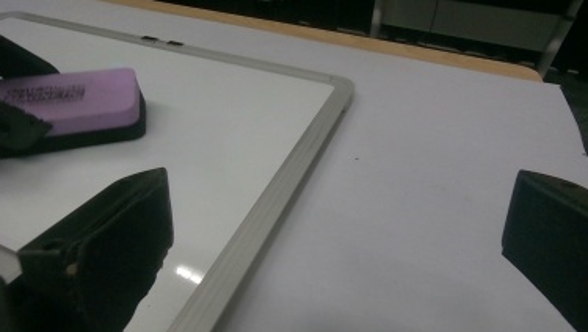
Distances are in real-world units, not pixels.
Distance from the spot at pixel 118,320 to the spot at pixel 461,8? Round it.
169 cm
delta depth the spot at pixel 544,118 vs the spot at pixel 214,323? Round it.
14 cm
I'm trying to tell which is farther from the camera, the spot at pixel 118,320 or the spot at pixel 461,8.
the spot at pixel 461,8
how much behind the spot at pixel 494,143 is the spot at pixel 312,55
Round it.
12 cm
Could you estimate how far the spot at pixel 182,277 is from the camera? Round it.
16 cm
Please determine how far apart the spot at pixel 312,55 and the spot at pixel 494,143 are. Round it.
21 cm
